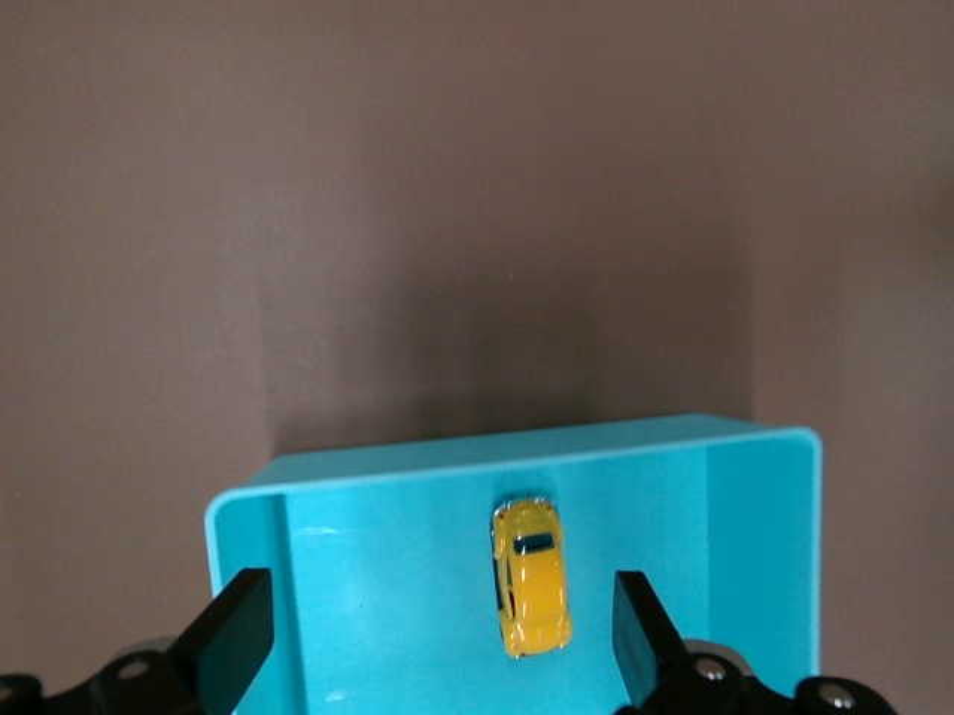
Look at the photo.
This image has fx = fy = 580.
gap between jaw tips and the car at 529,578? 21.0 cm
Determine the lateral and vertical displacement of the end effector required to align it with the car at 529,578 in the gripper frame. 4.0 cm right; 8.8 cm down
